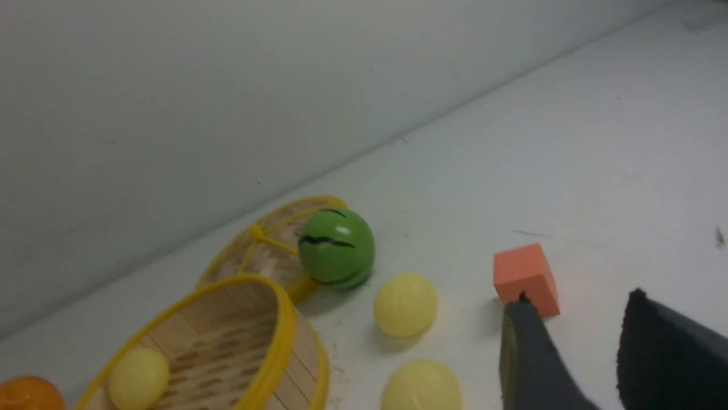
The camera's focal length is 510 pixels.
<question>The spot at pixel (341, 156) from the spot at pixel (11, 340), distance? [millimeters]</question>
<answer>They're about 637 millimeters apart.</answer>
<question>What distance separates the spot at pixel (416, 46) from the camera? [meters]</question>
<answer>About 0.727 meters from the camera.</answer>
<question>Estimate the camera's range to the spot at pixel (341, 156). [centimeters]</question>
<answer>I'd say 80.2 centimeters.</answer>
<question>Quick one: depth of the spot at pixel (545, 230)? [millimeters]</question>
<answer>Approximately 442 millimeters.</answer>
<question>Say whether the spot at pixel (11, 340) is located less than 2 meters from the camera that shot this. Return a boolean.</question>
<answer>true</answer>
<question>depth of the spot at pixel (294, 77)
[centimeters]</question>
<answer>I'd estimate 73.6 centimeters.</answer>
